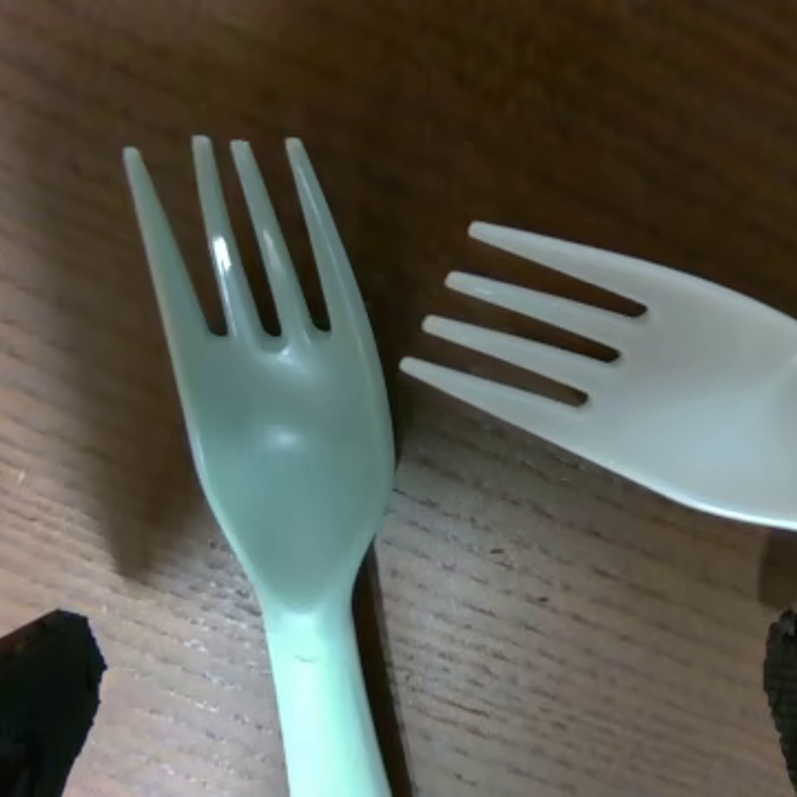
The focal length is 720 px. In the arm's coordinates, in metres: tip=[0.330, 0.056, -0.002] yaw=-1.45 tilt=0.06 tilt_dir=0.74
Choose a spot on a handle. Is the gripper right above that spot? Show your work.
Handle: pixel (326, 722)
Where the gripper would land: (420, 600)
Error right in the picture ~ -0.013 m
Error up in the picture ~ -0.019 m
Picture right, in the arm's axes = (cos(yaw), sin(yaw)) = (cos(-1.45), sin(-1.45)) = (0.121, -0.993)
Picture up, in the arm's axes = (-sin(yaw), cos(yaw)) = (0.993, 0.121)
Move = error right * picture right + error up * picture up = -0.013 * (0.121, -0.993) + (-0.019) * (0.993, 0.121) = (-0.020, 0.011) m
New position = tip + move = (0.330, 0.056) + (-0.020, 0.011) = (0.310, 0.067) m
Length of the move = sqrt((-0.020)**2 + 0.011**2) = 0.023 m
Lined up (within 0.02 m)? 0.023 >= 0.02, so no
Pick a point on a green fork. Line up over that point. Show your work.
Green fork: pixel (282, 390)
Where the gripper would land: (420, 600)
Error right in the picture ~ -0.017 m
Error up in the picture ~ 0.034 m
Picture right, in the arm's axes = (cos(yaw), sin(yaw)) = (cos(-1.45), sin(-1.45)) = (0.121, -0.993)
Picture up, in the arm's axes = (-sin(yaw), cos(yaw)) = (0.993, 0.121)
Move = error right * picture right + error up * picture up = -0.017 * (0.121, -0.993) + 0.034 * (0.993, 0.121) = (0.032, 0.021) m
New position = tip + move = (0.330, 0.056) + (0.032, 0.021) = (0.362, 0.077) m
Length of the move = sqrt(0.032**2 + 0.021**2) = 0.038 m
Lined up to begin with (within 0.02 m)? 0.038 >= 0.02, so no
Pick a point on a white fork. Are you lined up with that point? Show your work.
White fork: pixel (725, 417)
Where the gripper would land: (420, 600)
Error right in the picture ~ 0.037 m
Error up in the picture ~ 0.032 m
Picture right, in the arm's axes = (cos(yaw), sin(yaw)) = (cos(-1.45), sin(-1.45)) = (0.121, -0.993)
Picture up, in the arm's axes = (-sin(yaw), cos(yaw)) = (0.993, 0.121)
Move = error right * picture right + error up * picture up = 0.037 * (0.121, -0.993) + 0.032 * (0.993, 0.121) = (0.036, -0.033) m
New position = tip + move = (0.330, 0.056) + (0.036, -0.033) = (0.366, 0.023) m
Length of the move = sqrt(0.036**2 + (-0.033)**2) = 0.049 m
Lined up (within 0.02 m)? 0.049 >= 0.02, so no
